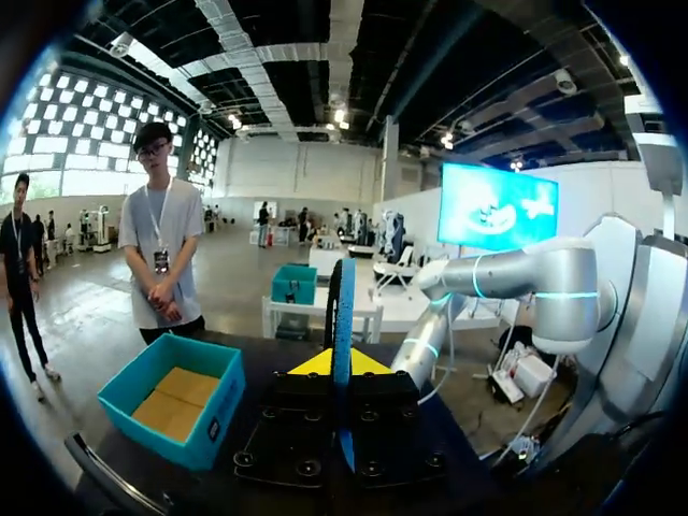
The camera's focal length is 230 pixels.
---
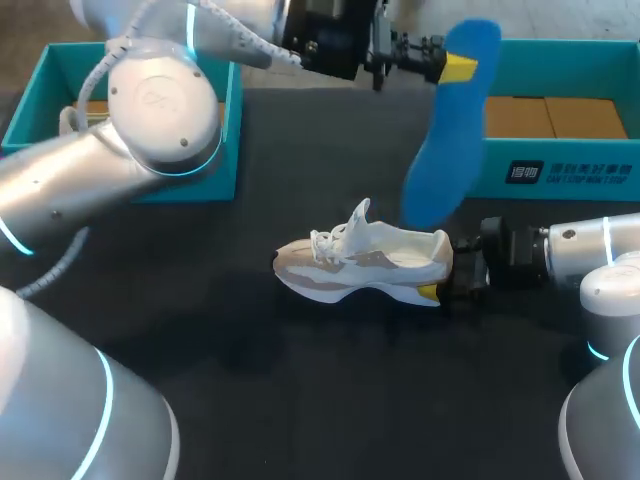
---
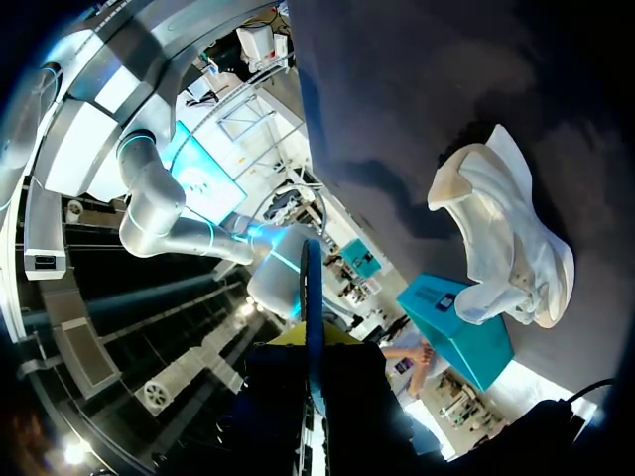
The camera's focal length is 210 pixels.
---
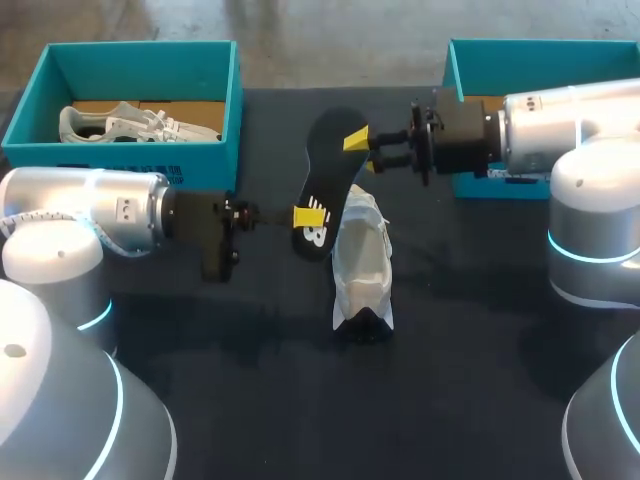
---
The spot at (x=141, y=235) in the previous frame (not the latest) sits 32 cm from the camera.
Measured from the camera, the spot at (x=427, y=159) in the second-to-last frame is 28 cm away.
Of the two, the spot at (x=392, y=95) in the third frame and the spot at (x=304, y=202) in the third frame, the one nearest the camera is the spot at (x=392, y=95) in the third frame.
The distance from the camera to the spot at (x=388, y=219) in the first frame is 399 cm.
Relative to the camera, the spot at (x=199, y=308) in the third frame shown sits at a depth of 512 cm.
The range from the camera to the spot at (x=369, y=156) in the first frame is 750 cm.
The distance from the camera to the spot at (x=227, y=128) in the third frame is 274 cm.
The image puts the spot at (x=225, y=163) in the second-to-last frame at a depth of 315 cm.
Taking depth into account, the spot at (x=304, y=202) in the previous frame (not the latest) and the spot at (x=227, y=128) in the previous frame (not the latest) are 232 cm apart.
